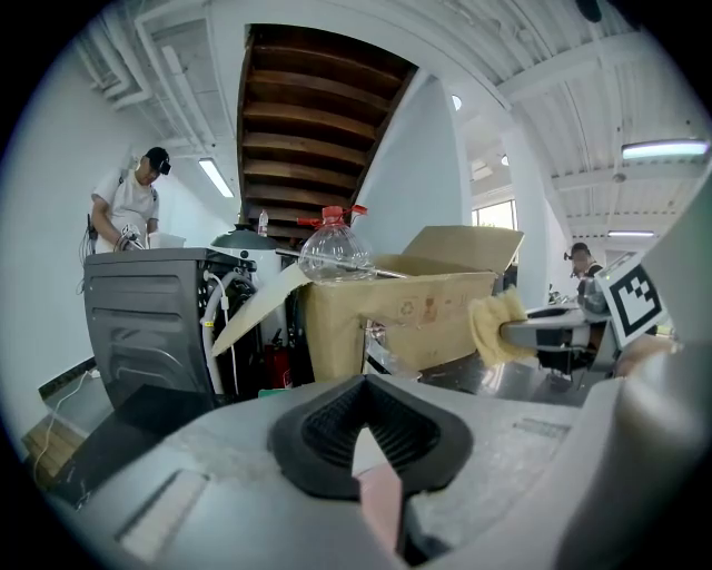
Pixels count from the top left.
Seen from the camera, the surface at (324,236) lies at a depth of 46.1 cm.
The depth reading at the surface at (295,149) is 120.4 cm.
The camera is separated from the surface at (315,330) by 34.4 cm.
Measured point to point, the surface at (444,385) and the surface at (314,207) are 206.7 cm apart.
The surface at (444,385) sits 33.7 cm from the camera.
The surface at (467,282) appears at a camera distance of 39.3 cm.
